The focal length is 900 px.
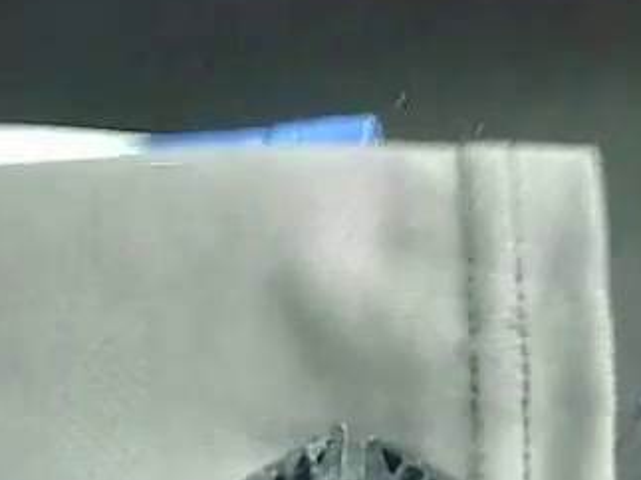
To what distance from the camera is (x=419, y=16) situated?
0.803 ft

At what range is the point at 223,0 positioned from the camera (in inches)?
9.26

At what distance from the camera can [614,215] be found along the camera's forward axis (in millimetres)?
235

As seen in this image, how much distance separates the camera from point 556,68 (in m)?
0.248

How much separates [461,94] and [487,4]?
0.097 ft

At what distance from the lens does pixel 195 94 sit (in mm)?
224

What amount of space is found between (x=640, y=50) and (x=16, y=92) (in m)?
0.165

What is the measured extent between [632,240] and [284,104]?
0.318 feet

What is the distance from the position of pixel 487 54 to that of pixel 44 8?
4.40 inches

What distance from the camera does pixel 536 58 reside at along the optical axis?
248mm

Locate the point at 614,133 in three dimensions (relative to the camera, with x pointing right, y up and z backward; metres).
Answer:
(0.080, 0.029, -0.244)

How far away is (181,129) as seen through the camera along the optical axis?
22.0 centimetres

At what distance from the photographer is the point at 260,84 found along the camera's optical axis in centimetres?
22.9

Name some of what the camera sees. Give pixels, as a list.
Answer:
- grey shirt (68, 324)

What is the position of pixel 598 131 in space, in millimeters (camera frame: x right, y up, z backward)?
(76, 30, -243)
